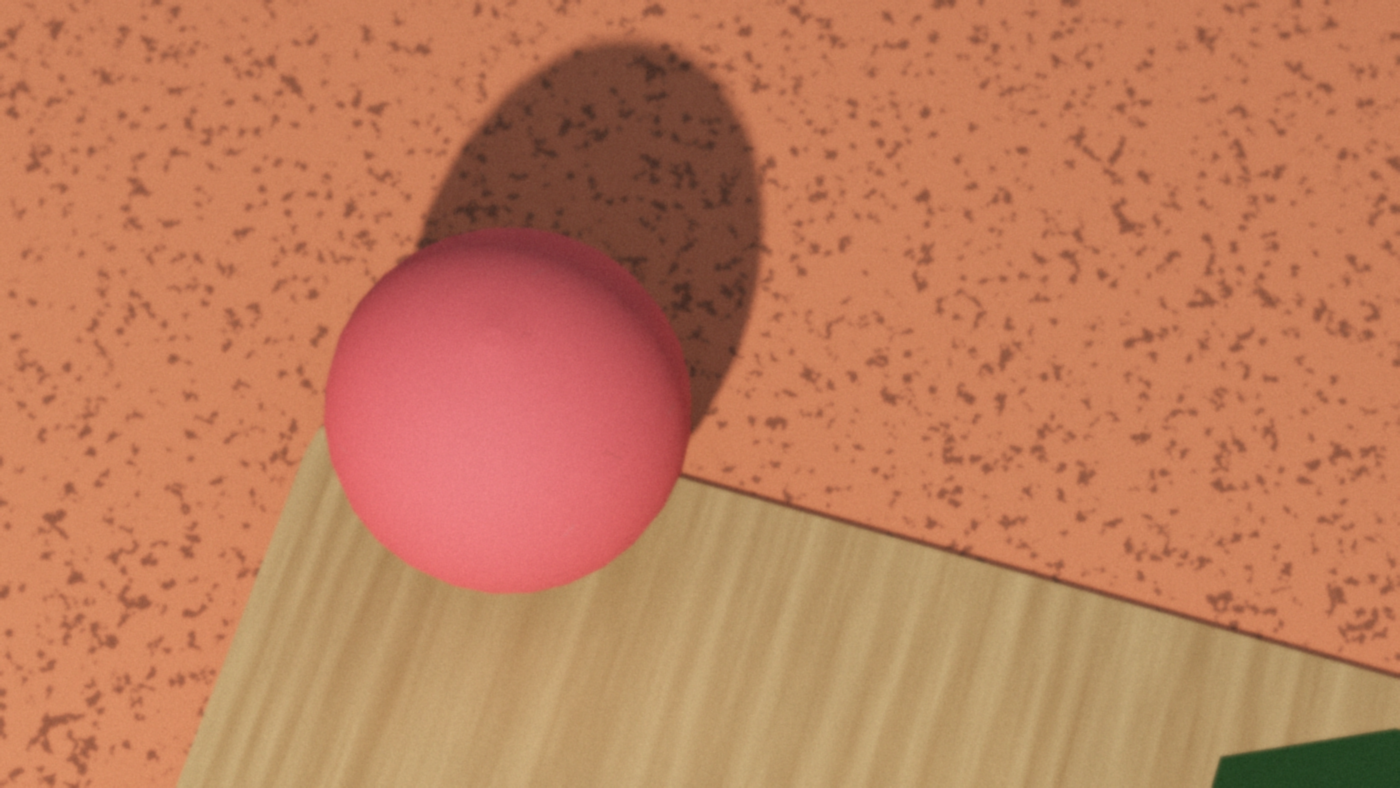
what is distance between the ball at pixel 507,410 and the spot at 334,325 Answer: about 0.076 m
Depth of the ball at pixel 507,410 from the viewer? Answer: about 0.373 m
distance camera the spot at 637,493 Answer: about 0.386 m
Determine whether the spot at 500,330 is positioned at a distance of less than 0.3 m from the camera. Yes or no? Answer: no
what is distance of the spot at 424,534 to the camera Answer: about 0.383 m
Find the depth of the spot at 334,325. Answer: about 0.440 m
